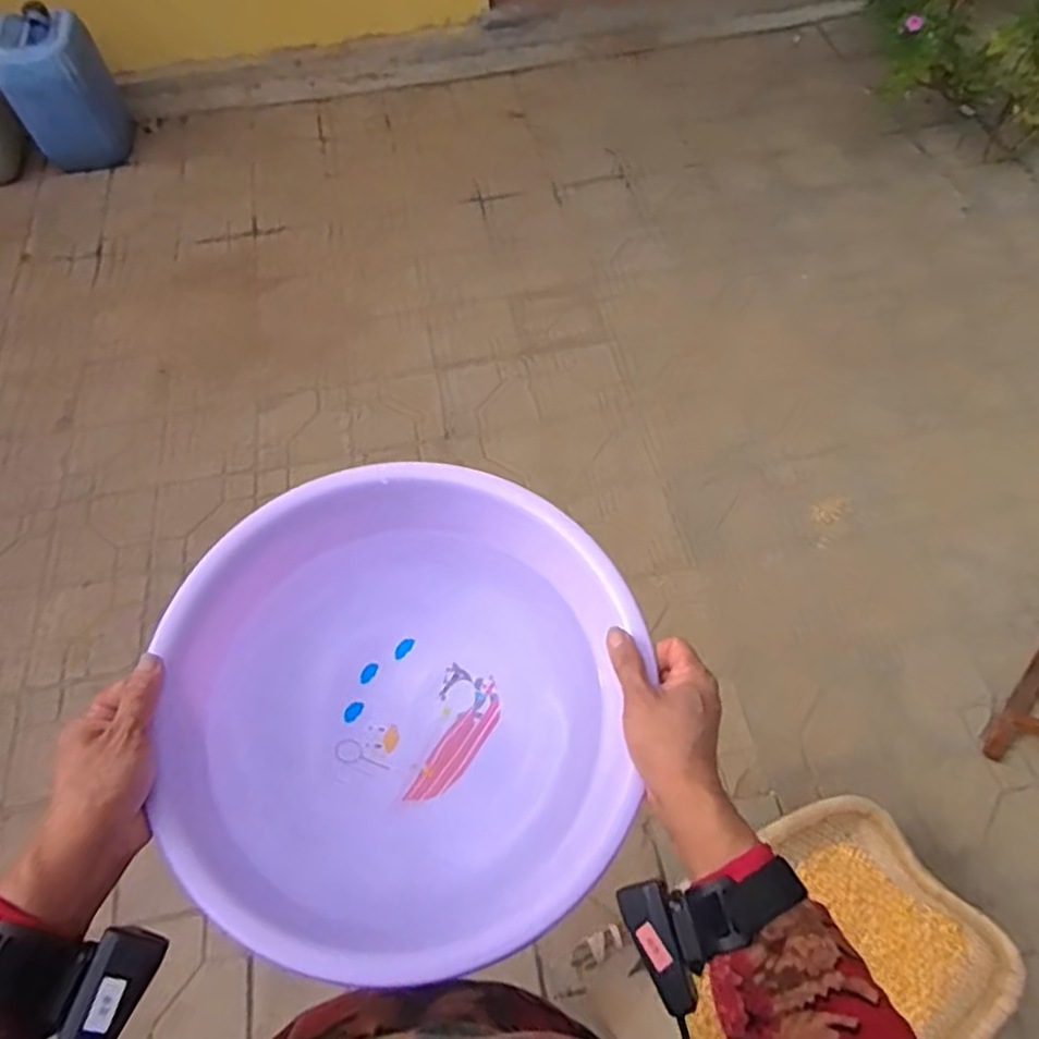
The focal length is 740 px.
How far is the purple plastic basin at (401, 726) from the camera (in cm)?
54.6
